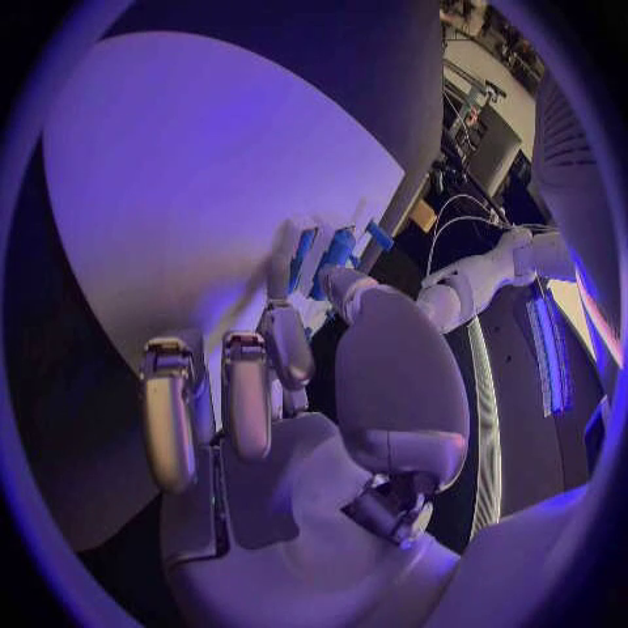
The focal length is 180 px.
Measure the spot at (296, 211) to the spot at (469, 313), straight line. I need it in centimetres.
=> Approx. 43.4 cm
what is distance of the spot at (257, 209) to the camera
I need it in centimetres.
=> Approx. 8.8 cm
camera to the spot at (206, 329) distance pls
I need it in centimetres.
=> Approx. 10.7 cm
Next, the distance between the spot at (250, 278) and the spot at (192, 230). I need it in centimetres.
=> Approx. 5.6 cm
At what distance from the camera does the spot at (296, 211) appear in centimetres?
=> Approx. 11.5 cm
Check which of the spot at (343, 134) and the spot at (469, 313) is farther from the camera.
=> The spot at (469, 313)
